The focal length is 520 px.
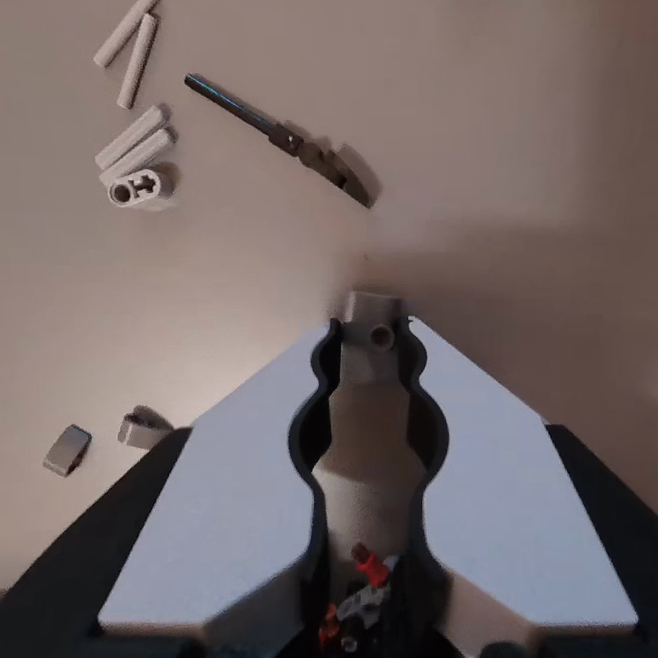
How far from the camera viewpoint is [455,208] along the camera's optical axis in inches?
5.74

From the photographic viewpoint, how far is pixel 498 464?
3.23 inches

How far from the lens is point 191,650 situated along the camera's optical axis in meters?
0.059

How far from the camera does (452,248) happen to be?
5.81 inches

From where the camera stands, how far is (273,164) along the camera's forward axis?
15.1cm

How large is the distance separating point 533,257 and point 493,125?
0.121 feet

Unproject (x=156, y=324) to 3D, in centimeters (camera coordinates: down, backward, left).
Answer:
(-0.1, -16.4, 5.1)

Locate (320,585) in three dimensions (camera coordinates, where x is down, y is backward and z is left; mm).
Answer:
(37, -72, 1)

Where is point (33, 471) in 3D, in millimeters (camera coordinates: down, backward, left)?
(49, -178, 97)

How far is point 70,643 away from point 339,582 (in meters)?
0.124

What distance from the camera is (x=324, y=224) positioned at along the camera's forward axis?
152mm

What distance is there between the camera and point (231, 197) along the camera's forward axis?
0.507 ft

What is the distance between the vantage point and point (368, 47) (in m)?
0.143

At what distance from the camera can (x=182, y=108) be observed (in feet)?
0.500
